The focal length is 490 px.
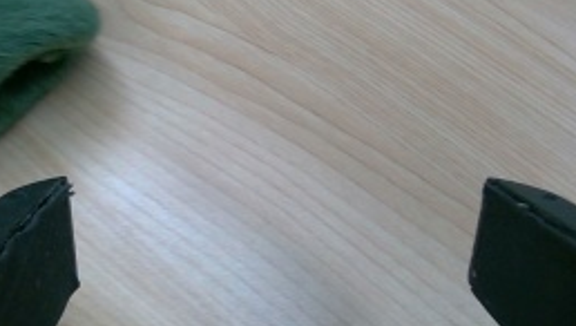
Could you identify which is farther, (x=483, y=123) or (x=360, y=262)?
(x=483, y=123)

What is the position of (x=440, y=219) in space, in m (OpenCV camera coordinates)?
(0.051, 0.019, 0.170)

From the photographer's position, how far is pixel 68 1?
142 millimetres

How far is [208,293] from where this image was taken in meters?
0.146

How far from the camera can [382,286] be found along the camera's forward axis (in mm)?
156

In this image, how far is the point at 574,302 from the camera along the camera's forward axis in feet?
0.243

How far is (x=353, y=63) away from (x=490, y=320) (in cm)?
10.3

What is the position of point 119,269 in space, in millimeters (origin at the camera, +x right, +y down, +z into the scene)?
(-52, 33, 145)

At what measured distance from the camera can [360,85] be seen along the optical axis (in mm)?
191

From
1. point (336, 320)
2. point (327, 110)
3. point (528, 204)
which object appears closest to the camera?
point (528, 204)

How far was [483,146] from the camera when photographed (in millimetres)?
186

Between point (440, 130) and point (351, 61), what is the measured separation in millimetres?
43

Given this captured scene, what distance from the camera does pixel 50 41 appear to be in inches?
5.36

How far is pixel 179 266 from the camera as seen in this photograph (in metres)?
0.148

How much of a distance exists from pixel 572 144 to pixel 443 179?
55 millimetres

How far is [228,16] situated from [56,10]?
0.077m

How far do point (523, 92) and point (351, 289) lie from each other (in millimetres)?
108

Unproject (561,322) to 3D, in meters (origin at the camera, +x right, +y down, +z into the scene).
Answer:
(0.040, 0.024, 0.077)

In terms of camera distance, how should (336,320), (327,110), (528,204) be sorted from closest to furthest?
(528,204), (336,320), (327,110)

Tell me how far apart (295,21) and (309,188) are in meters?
0.076

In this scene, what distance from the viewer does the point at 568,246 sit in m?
0.075

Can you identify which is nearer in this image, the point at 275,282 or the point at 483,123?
the point at 275,282

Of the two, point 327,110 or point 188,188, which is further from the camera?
point 327,110
